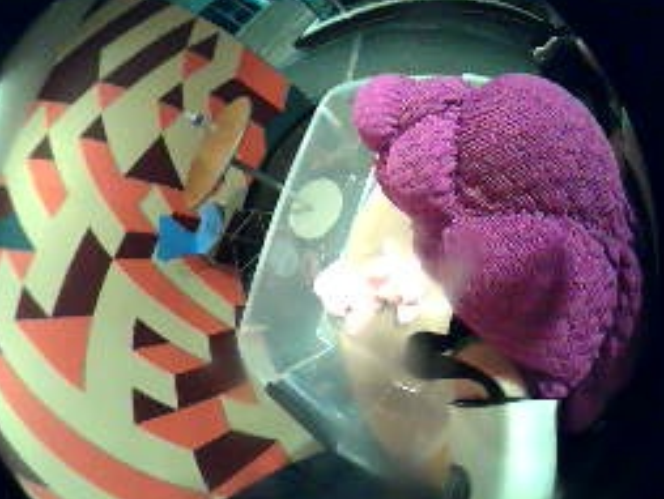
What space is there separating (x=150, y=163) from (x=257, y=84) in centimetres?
146.6

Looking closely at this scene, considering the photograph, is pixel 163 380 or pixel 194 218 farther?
pixel 194 218

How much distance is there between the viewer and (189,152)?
169.0 cm

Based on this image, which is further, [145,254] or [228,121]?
[145,254]

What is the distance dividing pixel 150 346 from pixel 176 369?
0.245 m

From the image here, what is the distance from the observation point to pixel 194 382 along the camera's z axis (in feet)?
3.192

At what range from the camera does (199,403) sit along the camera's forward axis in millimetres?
872

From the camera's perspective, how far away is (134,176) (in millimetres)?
1328

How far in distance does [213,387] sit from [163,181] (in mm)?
1949

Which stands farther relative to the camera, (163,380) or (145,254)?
(145,254)

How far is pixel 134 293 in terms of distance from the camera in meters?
1.094

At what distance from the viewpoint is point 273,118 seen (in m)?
2.142

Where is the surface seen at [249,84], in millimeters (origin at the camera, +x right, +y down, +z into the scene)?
(-875, -1895, 1790)

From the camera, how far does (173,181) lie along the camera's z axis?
164.6 centimetres

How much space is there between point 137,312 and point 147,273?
0.414 metres

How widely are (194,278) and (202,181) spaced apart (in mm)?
1170

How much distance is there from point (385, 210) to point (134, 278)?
1.890 metres

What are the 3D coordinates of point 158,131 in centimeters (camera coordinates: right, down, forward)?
(-168.0, -121.7, 139.3)

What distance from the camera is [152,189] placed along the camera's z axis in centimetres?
149.6

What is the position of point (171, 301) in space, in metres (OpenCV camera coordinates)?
(-1.316, 0.423, 1.323)

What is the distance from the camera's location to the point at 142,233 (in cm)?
141.3
